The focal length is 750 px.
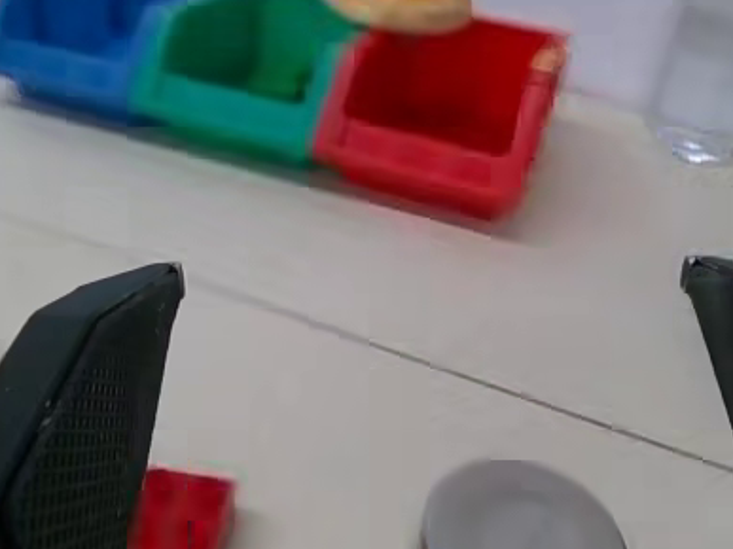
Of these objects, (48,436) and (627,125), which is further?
(627,125)

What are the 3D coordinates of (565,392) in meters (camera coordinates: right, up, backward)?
(0.087, -0.051, -0.334)

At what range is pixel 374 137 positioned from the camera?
16.62 inches

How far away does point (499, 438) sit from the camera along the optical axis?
306 millimetres

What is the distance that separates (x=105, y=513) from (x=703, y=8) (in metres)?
0.59

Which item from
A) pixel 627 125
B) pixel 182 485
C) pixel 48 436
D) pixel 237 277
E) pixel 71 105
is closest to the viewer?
pixel 48 436

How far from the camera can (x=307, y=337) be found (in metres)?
0.34

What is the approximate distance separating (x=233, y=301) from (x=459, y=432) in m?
0.12

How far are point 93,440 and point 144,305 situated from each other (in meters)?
0.02

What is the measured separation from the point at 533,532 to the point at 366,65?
1.108 ft

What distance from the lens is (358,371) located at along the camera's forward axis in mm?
323

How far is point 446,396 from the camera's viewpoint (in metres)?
0.32

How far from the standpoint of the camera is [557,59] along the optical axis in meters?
0.48

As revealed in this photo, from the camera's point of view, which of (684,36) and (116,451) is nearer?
(116,451)

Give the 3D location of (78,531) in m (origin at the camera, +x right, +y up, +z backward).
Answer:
(-0.026, -0.023, -0.070)

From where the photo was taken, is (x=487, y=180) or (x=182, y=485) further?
(x=487, y=180)

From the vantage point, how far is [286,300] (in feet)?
1.17

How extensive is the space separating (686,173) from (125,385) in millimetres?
541

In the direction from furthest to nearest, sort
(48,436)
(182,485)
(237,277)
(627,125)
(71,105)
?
1. (627,125)
2. (71,105)
3. (237,277)
4. (182,485)
5. (48,436)

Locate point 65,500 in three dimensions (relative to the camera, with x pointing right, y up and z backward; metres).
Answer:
(-0.027, -0.020, -0.067)

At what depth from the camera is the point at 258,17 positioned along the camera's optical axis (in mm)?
568

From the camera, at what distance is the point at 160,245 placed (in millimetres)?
374

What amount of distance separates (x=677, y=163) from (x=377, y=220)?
10.68 inches
